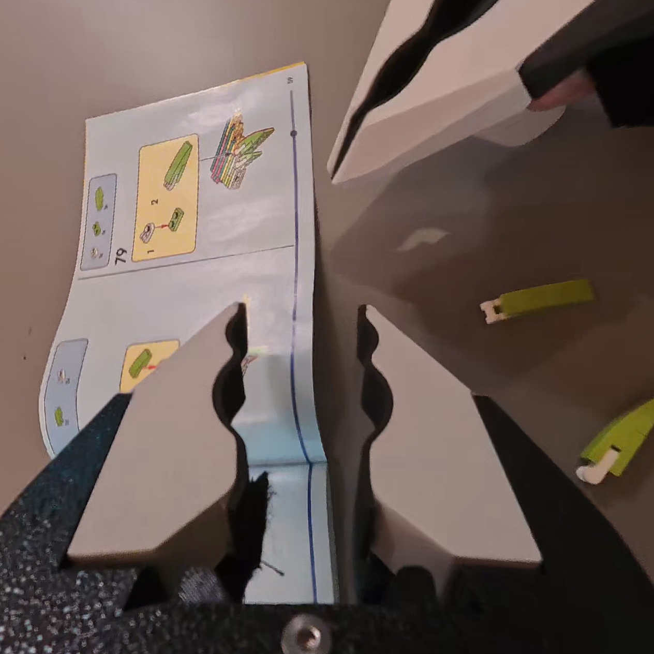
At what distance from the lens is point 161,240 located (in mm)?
204

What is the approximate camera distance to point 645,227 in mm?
164

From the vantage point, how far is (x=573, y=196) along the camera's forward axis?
0.17 metres

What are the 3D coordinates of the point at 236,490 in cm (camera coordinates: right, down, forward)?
(-1.6, 2.9, 7.0)

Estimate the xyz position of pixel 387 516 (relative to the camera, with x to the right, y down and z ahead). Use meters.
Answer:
(0.010, 0.032, 0.068)

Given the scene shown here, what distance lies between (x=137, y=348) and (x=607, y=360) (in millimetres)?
186

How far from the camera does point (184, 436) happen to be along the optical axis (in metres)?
0.08

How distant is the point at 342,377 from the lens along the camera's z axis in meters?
0.17

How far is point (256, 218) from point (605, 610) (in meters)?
0.18

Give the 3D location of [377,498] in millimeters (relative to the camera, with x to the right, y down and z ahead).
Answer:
(8, 30, 70)

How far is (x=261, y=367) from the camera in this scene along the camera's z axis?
0.16 meters

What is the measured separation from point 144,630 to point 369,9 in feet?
0.84

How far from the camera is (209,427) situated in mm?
82

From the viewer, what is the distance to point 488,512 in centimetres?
6.9

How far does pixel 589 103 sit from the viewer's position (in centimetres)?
18.0

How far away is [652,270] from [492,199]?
0.203 feet

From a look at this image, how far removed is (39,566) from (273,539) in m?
0.11
